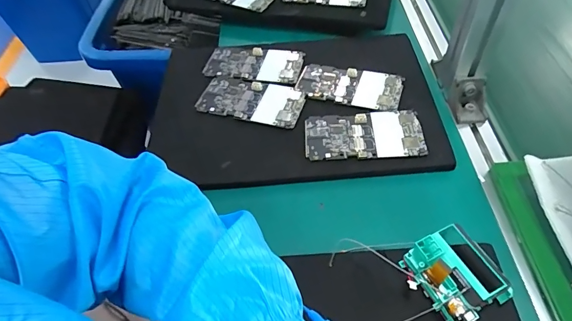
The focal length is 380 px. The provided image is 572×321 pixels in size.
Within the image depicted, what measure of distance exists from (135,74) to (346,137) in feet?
1.683

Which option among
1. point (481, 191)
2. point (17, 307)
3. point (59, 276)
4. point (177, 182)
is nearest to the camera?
point (17, 307)

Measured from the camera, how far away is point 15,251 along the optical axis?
22.6 cm

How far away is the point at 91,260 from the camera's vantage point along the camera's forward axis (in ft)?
0.886

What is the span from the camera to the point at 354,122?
43.7 cm

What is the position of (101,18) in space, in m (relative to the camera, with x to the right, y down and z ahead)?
(-0.374, -0.289, 0.780)

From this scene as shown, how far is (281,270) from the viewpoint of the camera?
0.922 feet

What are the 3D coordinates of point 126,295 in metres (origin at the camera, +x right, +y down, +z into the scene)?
(-0.123, 0.104, 0.294)

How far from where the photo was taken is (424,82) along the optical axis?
48.6 centimetres

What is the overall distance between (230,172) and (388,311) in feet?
0.696

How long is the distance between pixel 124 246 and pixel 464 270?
0.264 m

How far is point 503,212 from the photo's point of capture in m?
0.368

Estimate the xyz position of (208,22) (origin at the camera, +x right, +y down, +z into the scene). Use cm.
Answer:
(-15.4, -27.5, 75.6)

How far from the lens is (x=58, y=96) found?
78.5 centimetres

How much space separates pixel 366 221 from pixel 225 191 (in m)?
0.155

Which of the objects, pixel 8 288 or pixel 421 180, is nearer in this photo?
pixel 8 288

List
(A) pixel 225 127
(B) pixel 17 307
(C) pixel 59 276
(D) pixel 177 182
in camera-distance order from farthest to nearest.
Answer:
(A) pixel 225 127
(D) pixel 177 182
(C) pixel 59 276
(B) pixel 17 307

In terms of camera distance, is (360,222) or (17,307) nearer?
(17,307)

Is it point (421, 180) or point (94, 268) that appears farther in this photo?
point (421, 180)

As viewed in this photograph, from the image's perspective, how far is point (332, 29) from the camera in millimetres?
570

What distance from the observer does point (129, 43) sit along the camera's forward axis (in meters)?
0.773

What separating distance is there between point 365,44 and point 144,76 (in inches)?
17.82

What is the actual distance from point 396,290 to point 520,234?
0.446 ft
